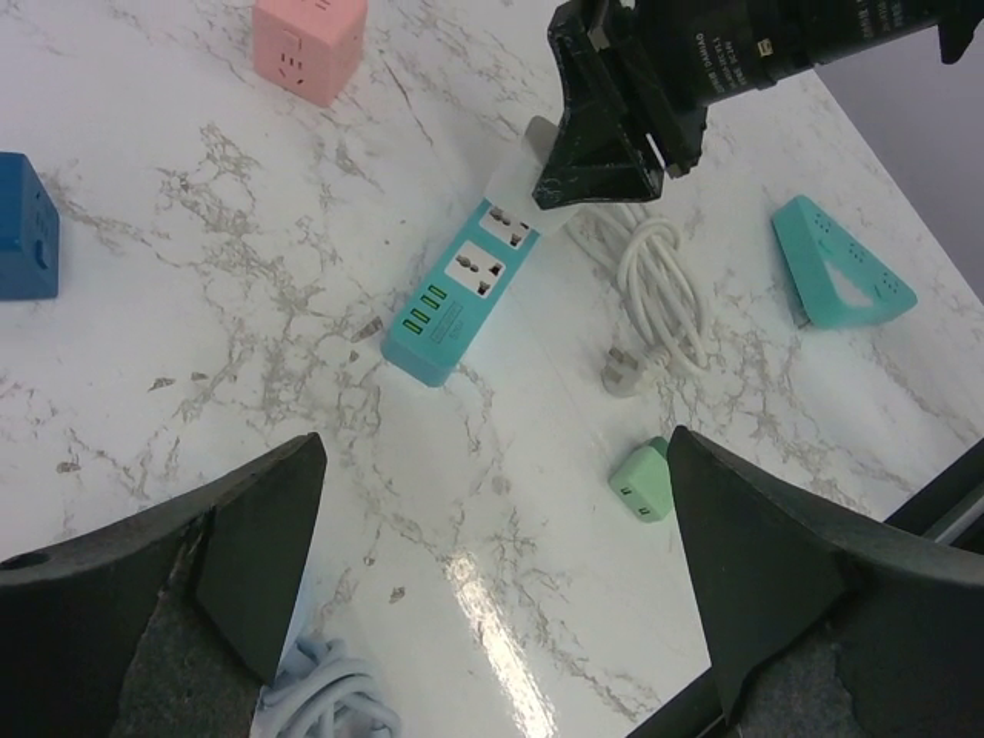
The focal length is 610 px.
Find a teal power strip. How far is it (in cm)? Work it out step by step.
Position in the image: (442, 319)
Edges: (429, 274), (489, 314)
Size in pixels = √((489 − 429)² + (314 − 274)²) = 72 px
Real size ≈ 4.8 cm
Depth = focal length × real size ÷ size in pixels = 610 × 4.8 ÷ 72 = 40.7 cm
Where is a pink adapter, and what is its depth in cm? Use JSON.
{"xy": [305, 39], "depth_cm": 40.6}
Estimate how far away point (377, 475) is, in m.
0.369
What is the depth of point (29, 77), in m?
0.388
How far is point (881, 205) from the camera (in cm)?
65.0
